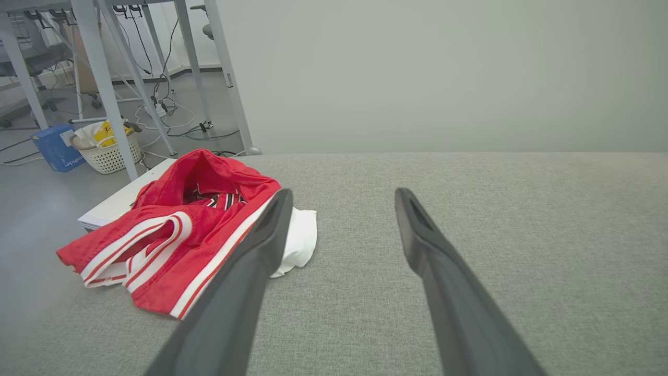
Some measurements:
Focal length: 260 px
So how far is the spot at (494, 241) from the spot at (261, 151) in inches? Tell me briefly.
Looks like 25.9 inches.
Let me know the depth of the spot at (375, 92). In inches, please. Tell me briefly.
Approximately 24.7 inches.
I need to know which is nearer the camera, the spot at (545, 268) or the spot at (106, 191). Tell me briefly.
Going with the spot at (545, 268).
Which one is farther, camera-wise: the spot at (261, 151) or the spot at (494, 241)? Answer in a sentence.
The spot at (261, 151), it's more distant.
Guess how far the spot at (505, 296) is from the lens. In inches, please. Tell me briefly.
Somewhere near 8.9 inches.
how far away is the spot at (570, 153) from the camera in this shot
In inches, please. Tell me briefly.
Maybe 17.5 inches.
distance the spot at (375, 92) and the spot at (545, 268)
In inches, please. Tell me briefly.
19.7 inches or so.
